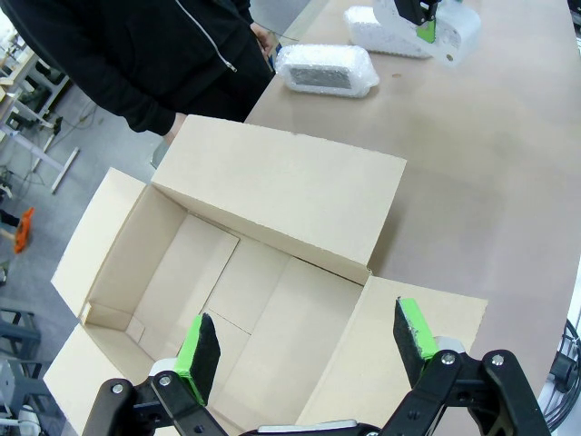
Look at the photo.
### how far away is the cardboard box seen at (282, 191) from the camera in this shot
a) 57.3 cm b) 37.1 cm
b)

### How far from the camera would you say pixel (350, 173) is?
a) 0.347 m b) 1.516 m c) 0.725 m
a)

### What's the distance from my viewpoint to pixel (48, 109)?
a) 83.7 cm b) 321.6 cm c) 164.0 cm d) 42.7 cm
b)

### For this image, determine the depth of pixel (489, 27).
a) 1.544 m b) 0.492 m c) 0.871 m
b)

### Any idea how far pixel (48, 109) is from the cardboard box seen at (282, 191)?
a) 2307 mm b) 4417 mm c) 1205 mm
b)

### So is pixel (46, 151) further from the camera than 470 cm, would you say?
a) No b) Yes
a)

